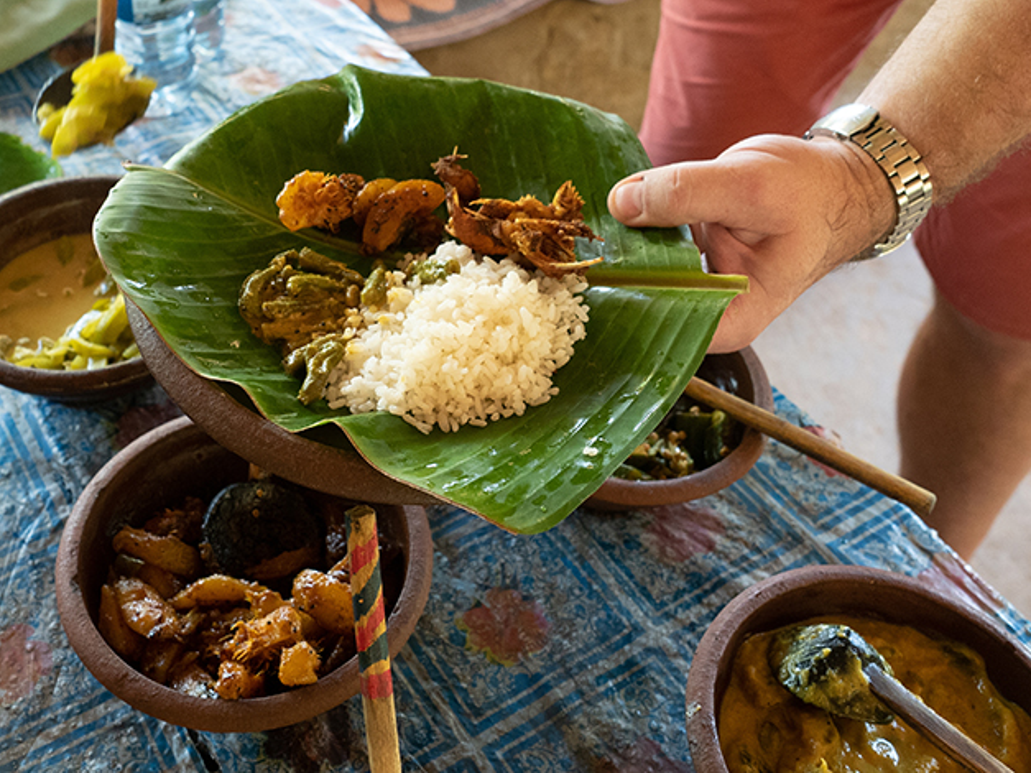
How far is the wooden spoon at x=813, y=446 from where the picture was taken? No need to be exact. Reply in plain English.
Close to 76 cm.

